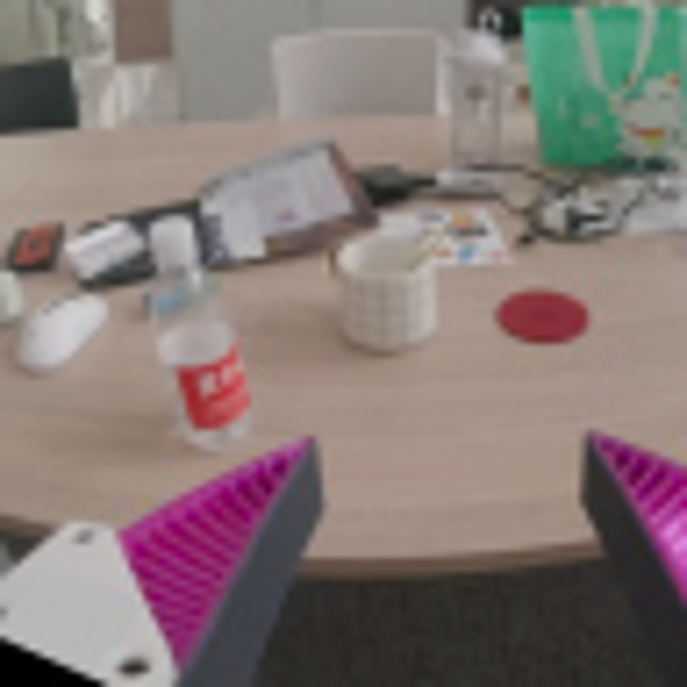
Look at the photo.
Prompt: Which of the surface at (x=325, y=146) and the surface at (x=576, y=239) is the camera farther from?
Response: The surface at (x=325, y=146)

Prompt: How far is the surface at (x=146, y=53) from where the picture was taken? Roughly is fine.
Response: 3004 millimetres

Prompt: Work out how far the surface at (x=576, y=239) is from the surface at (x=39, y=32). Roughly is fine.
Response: 5149 millimetres

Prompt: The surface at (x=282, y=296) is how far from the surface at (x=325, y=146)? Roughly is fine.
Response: 311 millimetres

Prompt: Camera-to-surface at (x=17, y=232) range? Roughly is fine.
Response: 780 millimetres

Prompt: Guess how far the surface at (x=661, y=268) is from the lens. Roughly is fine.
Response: 619 millimetres

